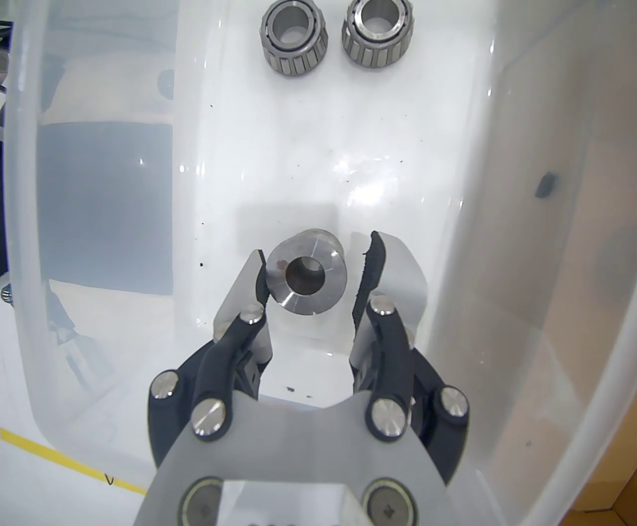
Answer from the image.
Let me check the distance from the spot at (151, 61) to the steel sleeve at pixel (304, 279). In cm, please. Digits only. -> 17.7
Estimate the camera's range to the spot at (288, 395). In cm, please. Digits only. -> 18.1
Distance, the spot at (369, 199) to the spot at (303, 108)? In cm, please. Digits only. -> 6.9
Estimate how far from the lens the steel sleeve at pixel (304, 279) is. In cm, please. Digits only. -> 11.6
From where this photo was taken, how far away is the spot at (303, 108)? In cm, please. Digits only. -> 14.3
